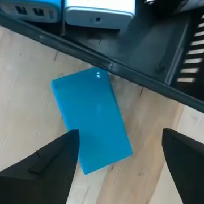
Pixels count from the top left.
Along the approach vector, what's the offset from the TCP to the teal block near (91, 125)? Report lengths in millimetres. 6 mm
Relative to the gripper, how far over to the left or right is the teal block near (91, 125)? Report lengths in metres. Left: 0.018 m
